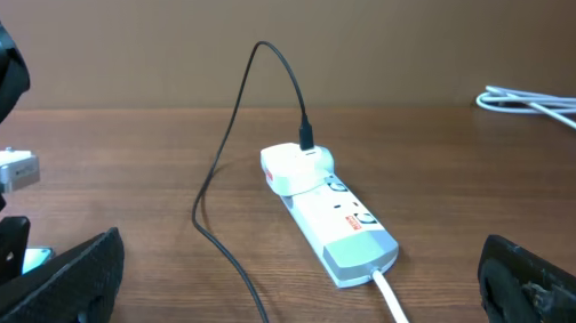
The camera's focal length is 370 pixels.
What's the straight distance from the white adapter located at [296, 166] over to the socket located at [328, 211]?
(A) 12 cm
(B) 24 cm
(C) 51 cm
(D) 5 cm
-> D
The socket less wide than 8.6 cm?
(A) Yes
(B) No
-> A
What depth would a depth sensor at the camera report for the white adapter?
(A) 37 cm
(B) 20 cm
-> A
